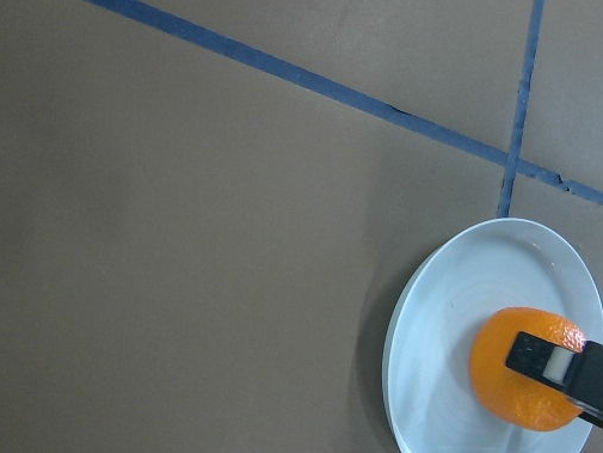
Query: Which one is closer up, the spot at (142, 446) or the orange at (514, 377)?
Result: the spot at (142, 446)
Query: Could you tell me how far apart the orange at (514, 377) and the spot at (358, 32) really are in centimetres?
Result: 22.2 centimeters
Query: How far from the camera would you say the spot at (111, 183) is in centimetres?
Result: 26.8 centimeters
